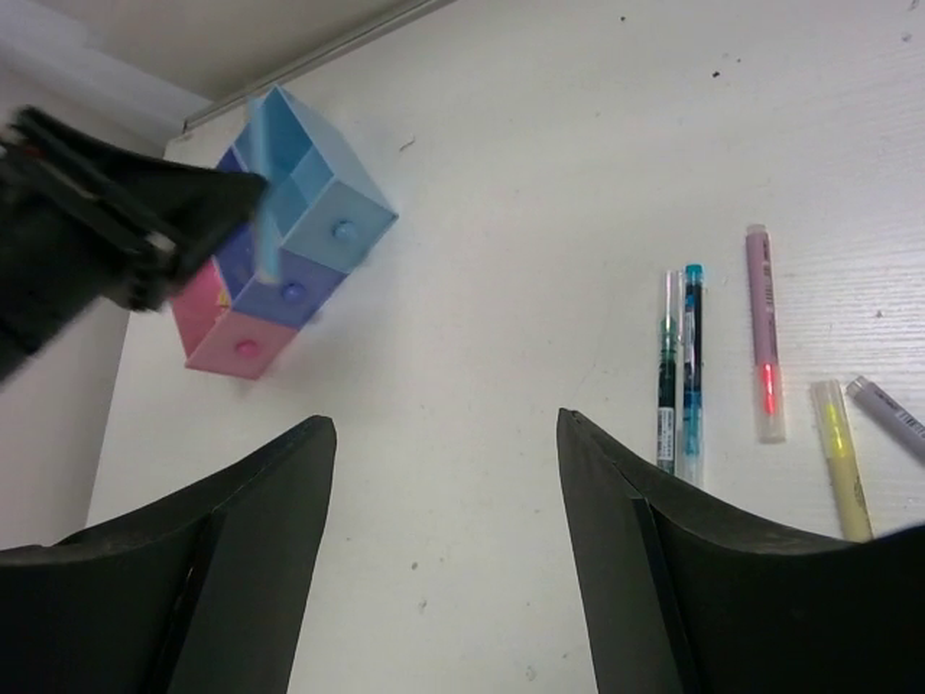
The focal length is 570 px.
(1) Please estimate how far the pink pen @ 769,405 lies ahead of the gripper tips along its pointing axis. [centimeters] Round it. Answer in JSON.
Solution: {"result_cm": 9}
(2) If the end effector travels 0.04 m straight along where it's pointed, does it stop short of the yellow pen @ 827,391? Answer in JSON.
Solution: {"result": true}
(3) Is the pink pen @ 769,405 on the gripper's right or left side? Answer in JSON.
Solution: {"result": "right"}
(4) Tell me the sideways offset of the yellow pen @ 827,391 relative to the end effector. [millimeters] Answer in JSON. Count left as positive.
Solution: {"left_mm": -185}
